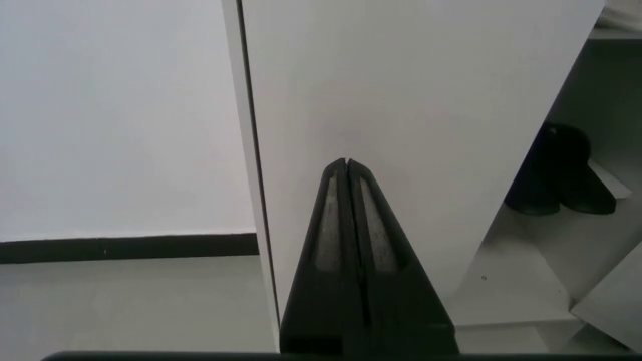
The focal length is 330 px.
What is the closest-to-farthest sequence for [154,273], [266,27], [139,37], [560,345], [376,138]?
1. [266,27]
2. [376,138]
3. [139,37]
4. [560,345]
5. [154,273]

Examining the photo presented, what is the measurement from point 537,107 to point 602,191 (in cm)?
25.8

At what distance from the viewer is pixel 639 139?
1.435 ft

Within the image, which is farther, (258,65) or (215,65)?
(215,65)

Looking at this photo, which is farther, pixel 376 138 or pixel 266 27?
pixel 376 138

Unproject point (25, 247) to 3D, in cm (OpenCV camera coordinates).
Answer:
(-63.7, 13.6, 70.9)

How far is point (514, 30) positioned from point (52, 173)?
0.74 meters

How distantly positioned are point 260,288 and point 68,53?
53.5 centimetres

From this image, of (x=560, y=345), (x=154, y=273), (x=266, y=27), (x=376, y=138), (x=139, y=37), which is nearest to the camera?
(x=266, y=27)

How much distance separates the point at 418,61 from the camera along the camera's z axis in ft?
0.73

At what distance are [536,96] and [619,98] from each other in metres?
0.33

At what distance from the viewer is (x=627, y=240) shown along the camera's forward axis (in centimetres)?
45.5

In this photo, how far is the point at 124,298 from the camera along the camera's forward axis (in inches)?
27.39

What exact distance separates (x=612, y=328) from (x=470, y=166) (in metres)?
0.44

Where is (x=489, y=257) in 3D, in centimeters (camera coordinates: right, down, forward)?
(32.1, 13.8, 61.7)

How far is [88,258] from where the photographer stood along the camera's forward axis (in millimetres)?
737

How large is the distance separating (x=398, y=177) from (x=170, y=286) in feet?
2.06

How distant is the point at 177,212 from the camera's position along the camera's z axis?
0.68 m

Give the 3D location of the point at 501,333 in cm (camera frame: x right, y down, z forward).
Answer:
(35.5, 29.1, 63.5)

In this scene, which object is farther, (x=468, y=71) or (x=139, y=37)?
(x=139, y=37)

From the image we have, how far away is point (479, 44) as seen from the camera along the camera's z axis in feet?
0.74

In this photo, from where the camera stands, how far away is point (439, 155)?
27.6 cm

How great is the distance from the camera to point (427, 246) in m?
0.35
